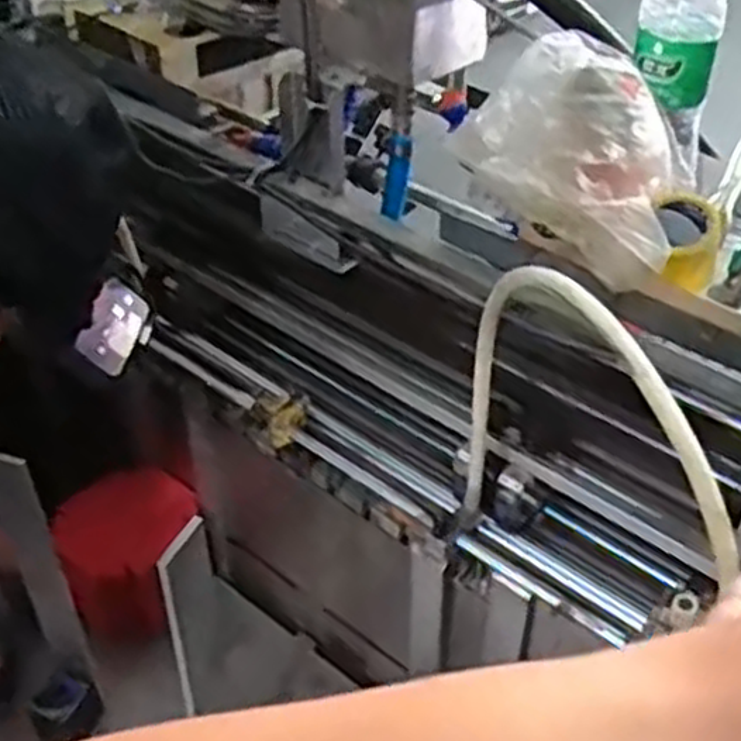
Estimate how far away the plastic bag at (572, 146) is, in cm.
65.8
